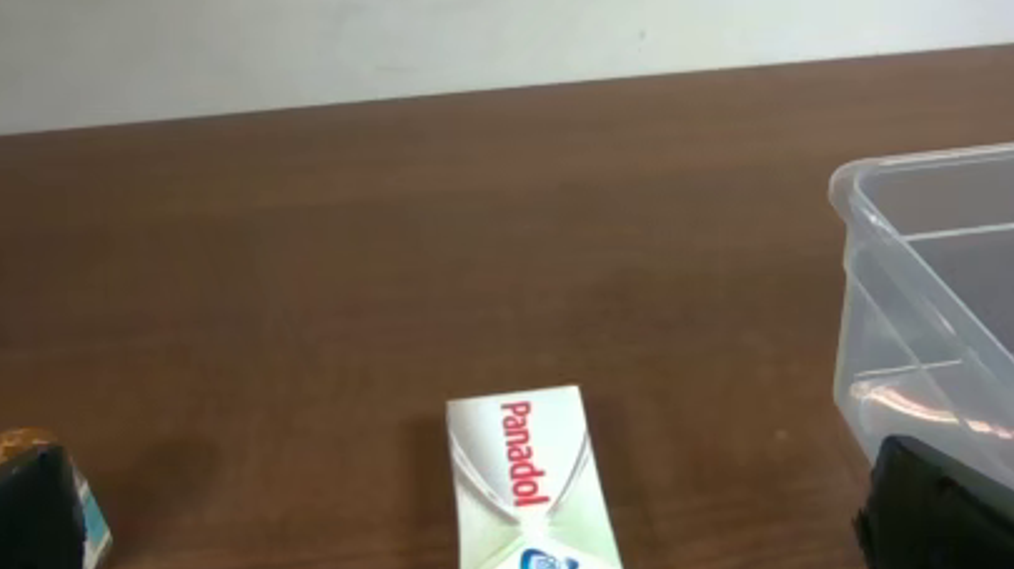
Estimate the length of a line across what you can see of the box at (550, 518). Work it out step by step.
True size: about 4.6 cm
Edges: (460, 525), (607, 515)
Size in pixels = sqrt((607 - 460)^2 + (525 - 515)^2) = 147 px
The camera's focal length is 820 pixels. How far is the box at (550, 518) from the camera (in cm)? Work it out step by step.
Distance = focal length * true size / size in pixels = 820 * 4.6 / 147 = 25.7 cm
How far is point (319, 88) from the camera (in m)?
0.61
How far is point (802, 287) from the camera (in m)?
0.39
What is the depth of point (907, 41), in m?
0.62
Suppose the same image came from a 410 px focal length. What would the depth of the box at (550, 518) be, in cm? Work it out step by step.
Distance = focal length * true size / size in pixels = 410 * 4.6 / 147 = 12.8 cm
